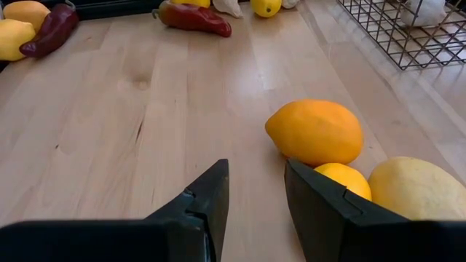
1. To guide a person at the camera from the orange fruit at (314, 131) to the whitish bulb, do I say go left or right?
Right
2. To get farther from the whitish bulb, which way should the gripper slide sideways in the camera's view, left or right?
Left
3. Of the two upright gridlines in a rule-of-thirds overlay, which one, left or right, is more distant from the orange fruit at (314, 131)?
Left
